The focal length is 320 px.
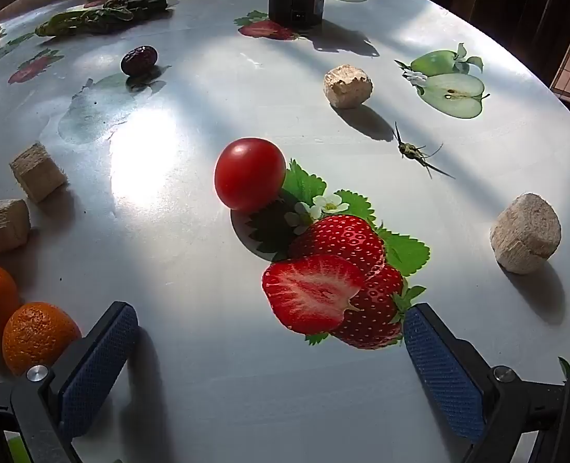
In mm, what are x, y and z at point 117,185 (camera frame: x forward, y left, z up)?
(145, 85, 22)

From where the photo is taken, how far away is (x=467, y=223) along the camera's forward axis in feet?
0.470

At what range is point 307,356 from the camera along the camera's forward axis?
0.107 meters

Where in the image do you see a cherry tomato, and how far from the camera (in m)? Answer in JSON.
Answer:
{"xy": [250, 174], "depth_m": 0.122}

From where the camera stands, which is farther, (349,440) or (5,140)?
(5,140)

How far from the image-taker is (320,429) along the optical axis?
0.093 meters

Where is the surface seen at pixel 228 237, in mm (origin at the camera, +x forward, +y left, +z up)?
(133, 24, -3)

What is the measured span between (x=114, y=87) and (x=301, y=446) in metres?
0.248

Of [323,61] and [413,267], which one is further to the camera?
[323,61]

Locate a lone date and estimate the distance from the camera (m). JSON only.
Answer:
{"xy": [139, 60], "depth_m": 0.197}

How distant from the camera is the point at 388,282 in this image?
124 mm

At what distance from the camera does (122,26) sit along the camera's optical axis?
0.268 meters

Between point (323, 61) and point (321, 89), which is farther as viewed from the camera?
point (323, 61)

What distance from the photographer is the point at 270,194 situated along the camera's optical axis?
128 millimetres

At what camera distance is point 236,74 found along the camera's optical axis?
20.6cm

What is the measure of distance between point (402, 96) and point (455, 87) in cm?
5.3

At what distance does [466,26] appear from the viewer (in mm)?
223

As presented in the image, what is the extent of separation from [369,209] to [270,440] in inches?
4.17

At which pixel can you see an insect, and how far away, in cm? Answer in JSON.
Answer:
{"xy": [413, 151], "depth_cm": 16.9}

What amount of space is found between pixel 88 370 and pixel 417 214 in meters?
0.148
